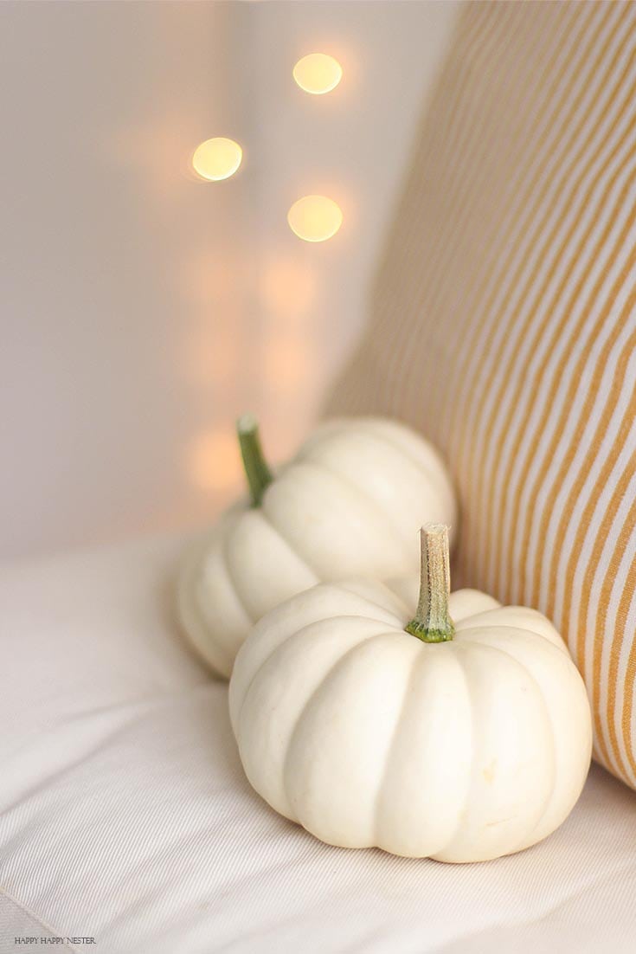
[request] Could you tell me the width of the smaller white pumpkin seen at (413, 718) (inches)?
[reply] ~3.6 inches.
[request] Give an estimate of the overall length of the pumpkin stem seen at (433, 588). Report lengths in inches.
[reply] ~1.2 inches.
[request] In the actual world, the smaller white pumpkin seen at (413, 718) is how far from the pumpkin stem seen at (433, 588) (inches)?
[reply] ~1.5 inches.
